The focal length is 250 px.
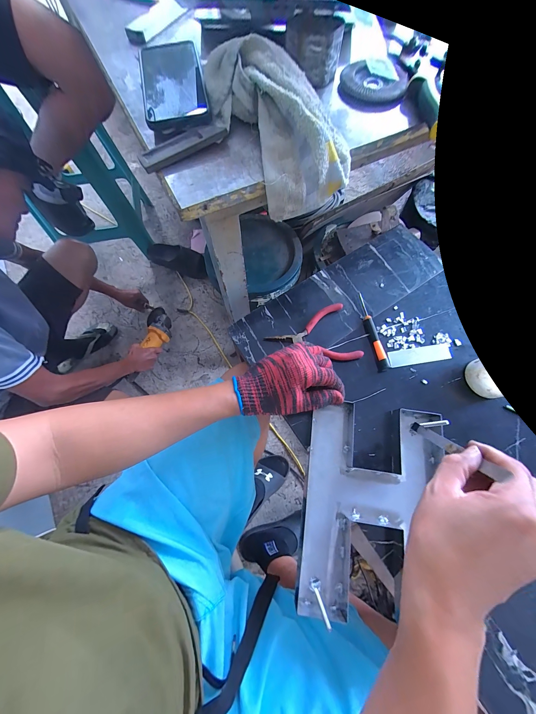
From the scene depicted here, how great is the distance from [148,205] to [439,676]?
170.5cm

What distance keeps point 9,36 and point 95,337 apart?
786mm

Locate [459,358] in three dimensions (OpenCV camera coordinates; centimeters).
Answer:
(31.1, 0.2, 41.1)

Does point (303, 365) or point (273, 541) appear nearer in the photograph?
point (303, 365)

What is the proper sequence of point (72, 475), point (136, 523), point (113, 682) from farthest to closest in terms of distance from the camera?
point (136, 523) → point (72, 475) → point (113, 682)

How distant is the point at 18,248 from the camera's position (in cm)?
71.9

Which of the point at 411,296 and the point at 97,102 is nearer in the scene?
the point at 411,296

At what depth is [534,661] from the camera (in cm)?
28.8

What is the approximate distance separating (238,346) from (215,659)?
0.413 meters

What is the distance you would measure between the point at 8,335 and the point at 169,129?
1.643ft

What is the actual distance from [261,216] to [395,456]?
2.612 feet

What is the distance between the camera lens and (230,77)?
31.7 centimetres

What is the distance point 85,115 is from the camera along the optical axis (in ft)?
2.163

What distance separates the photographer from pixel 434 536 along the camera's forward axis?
197mm

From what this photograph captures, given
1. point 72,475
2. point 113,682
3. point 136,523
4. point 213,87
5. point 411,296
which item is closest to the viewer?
point 113,682

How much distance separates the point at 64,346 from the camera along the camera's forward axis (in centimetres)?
95.7

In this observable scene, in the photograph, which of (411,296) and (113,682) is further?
(411,296)

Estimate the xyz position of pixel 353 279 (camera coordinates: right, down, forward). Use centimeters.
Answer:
(15.6, -14.2, 46.0)

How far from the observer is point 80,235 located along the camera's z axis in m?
0.991

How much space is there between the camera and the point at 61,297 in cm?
79.7

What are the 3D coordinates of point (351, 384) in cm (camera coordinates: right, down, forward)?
(13.2, 4.3, 40.0)

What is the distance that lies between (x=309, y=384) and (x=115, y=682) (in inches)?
12.42

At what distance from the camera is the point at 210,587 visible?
13.65 inches
